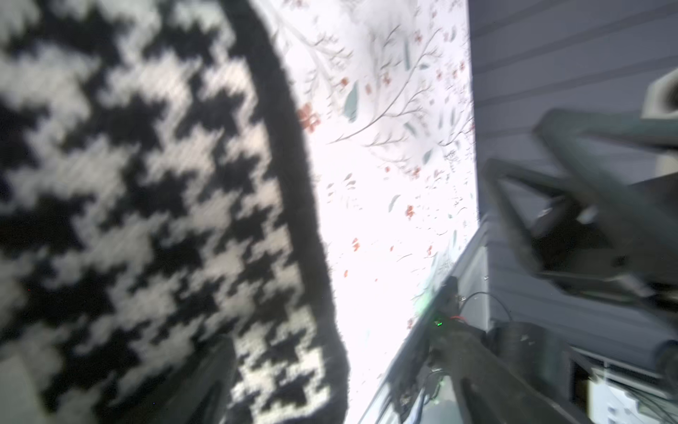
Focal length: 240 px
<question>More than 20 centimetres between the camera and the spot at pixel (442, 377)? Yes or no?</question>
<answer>Yes</answer>
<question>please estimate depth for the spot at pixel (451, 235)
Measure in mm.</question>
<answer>I'd say 370 millimetres.</answer>
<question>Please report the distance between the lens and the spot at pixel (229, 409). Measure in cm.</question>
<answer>Roughly 9 centimetres.</answer>
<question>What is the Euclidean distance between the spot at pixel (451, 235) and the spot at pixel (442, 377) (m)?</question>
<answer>They're about 0.21 metres apart.</answer>
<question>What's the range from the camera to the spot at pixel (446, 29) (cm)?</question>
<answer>The spot at pixel (446, 29) sits about 32 centimetres away.</answer>
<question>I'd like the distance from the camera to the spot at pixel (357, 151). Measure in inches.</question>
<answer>I'd estimate 8 inches.</answer>
